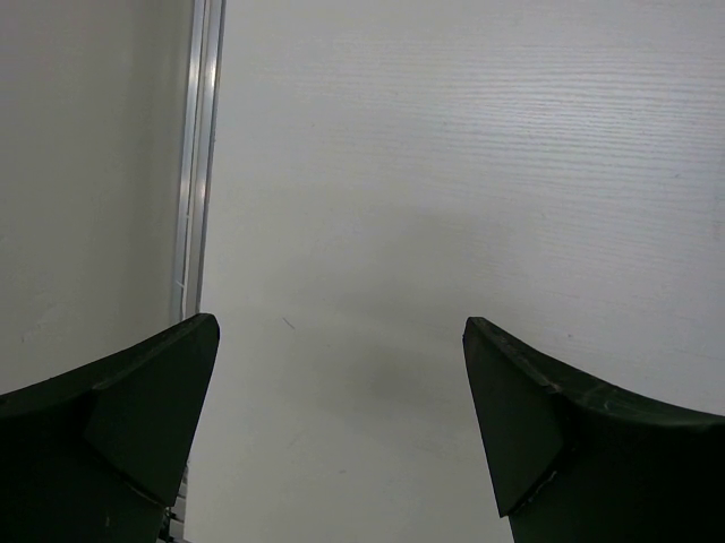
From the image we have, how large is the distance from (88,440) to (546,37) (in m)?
0.335

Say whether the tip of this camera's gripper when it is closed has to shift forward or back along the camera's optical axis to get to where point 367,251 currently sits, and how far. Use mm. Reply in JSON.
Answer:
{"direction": "forward", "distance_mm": 201}

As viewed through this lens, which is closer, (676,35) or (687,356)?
(676,35)

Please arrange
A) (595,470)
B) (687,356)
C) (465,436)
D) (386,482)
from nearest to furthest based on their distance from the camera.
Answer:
(595,470)
(687,356)
(465,436)
(386,482)

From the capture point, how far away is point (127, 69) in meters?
0.358

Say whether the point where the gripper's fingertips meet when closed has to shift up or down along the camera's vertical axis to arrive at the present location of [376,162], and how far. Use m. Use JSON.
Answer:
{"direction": "up", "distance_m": 0.103}

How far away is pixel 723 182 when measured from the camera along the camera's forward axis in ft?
0.904

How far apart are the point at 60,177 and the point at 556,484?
36.8 centimetres

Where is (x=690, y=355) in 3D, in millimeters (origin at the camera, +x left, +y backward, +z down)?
(-225, -294, 54)

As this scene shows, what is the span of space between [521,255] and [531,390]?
0.245 metres

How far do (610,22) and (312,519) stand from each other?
0.452 metres

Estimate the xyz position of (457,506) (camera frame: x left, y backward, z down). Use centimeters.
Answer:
(-8.4, -35.9, 18.7)

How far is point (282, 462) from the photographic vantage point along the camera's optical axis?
1.321ft

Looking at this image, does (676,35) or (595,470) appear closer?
(595,470)

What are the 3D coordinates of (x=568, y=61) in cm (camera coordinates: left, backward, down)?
(-14.2, -29.2, -14.2)

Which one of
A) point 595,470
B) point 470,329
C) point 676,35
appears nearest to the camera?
point 595,470

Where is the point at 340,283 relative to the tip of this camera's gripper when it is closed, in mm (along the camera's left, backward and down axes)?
(6, -212, -11)

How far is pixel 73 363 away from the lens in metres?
0.362

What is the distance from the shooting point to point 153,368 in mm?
106

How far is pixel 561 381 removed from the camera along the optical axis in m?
0.088

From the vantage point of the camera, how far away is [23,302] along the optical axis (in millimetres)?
315

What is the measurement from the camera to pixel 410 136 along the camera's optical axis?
1.079 ft

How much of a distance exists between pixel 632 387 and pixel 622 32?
0.236 m

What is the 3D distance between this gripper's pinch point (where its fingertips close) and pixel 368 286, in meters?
0.206

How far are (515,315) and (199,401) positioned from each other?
0.250 meters

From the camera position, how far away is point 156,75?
383 millimetres

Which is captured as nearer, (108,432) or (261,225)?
(108,432)
